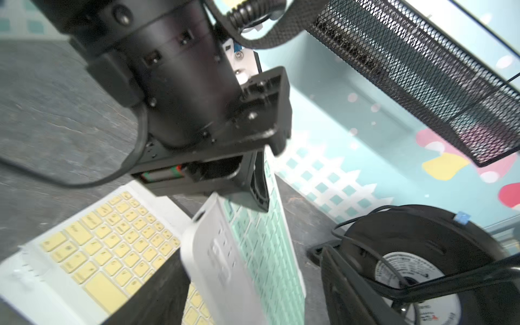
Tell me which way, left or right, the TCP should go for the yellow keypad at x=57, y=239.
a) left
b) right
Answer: a
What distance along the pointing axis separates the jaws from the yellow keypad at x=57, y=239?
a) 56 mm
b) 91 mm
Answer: b
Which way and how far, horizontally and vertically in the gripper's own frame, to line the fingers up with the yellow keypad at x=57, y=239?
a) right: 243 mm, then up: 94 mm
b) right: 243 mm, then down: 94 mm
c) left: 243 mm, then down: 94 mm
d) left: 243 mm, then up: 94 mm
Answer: c
